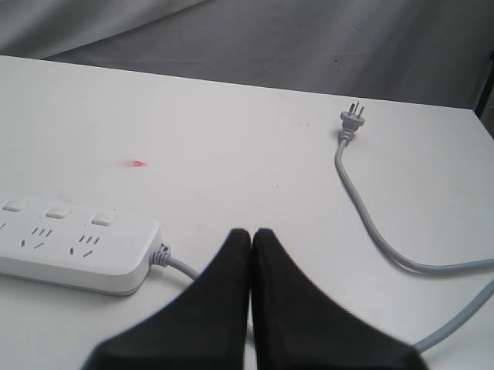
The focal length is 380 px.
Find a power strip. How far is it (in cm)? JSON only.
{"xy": [59, 243], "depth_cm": 30.3}
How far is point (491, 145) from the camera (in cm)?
54.9
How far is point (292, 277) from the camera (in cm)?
8.5
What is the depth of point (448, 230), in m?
0.39
